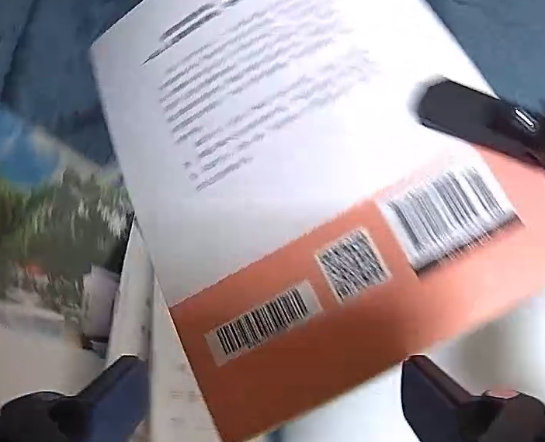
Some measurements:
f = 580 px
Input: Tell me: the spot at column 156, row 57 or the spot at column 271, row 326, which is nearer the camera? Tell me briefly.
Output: Closer: the spot at column 271, row 326
